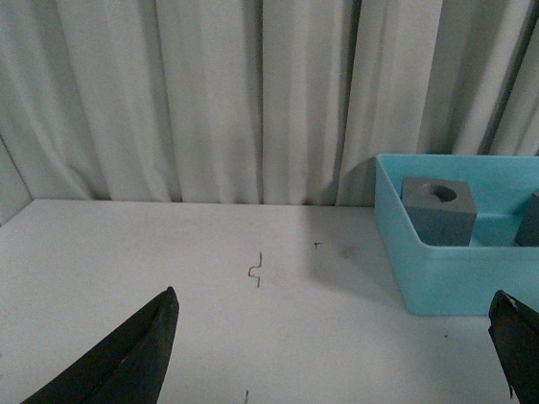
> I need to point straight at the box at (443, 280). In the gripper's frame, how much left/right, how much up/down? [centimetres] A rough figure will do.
To line the gripper up with the box at (443, 280) in its own frame, it should move 15 centimetres to the right and 19 centimetres down.
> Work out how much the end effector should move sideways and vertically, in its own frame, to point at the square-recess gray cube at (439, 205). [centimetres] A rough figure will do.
The in-plane displacement from the gripper axis to the square-recess gray cube at (439, 205) amounts to 18 centimetres to the right and 16 centimetres down.
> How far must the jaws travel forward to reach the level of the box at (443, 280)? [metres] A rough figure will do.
Approximately 0.23 metres.
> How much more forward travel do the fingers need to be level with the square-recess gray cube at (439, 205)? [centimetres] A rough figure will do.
34 centimetres from the fingertips.
